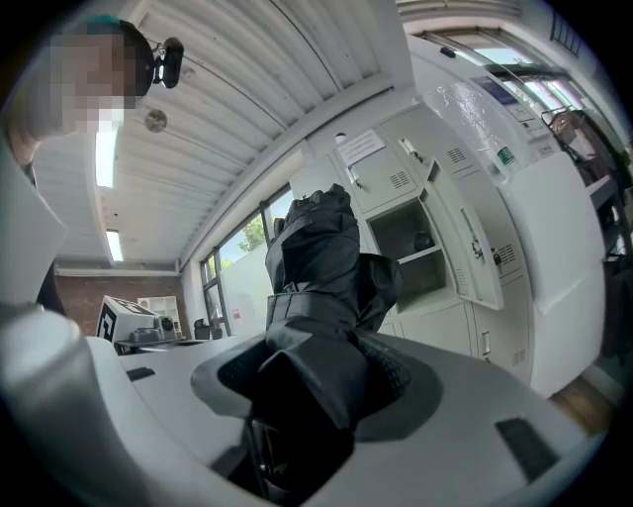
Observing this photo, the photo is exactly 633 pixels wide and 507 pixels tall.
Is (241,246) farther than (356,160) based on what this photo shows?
Yes

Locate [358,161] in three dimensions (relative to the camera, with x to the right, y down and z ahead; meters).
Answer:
(0.205, -0.458, 0.653)

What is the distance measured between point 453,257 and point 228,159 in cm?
225.9

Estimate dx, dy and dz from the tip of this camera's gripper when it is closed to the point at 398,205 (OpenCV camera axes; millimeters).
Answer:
(345, -259, 456)

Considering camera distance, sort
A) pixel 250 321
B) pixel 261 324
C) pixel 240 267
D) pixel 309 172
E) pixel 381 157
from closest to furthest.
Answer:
1. pixel 381 157
2. pixel 309 172
3. pixel 250 321
4. pixel 261 324
5. pixel 240 267

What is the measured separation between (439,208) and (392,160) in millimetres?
332

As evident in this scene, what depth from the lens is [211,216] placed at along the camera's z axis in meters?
2.138

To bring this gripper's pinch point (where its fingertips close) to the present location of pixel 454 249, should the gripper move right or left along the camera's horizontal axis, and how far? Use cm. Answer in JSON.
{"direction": "right", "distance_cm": 45.8}

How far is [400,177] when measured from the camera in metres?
0.555

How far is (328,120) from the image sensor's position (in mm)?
1280

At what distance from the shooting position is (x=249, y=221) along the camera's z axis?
7.299 feet

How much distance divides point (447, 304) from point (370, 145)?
78.6 centimetres

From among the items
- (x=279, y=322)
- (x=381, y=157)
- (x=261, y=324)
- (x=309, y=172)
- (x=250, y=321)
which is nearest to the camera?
(x=279, y=322)

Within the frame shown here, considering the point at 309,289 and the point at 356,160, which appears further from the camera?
the point at 356,160

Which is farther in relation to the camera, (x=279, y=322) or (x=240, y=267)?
(x=240, y=267)

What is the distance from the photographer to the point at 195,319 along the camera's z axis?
264.9 cm

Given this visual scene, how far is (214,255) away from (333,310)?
11.059ft

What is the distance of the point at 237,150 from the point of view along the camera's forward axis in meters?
1.451

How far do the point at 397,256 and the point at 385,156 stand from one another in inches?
23.63

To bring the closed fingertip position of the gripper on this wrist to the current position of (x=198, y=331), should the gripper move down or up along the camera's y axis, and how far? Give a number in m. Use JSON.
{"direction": "down", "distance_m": 1.270}

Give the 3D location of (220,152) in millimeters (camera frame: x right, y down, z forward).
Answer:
(-1140, -1200, 1375)

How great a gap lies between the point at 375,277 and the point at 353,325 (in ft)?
0.130

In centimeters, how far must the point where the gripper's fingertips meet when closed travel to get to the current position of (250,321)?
161.1

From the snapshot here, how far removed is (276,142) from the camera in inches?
57.80

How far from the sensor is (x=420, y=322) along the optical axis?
0.483 metres

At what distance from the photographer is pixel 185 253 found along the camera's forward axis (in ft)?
9.405

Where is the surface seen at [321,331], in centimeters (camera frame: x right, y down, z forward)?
(0.3, 4.5, 8.3)
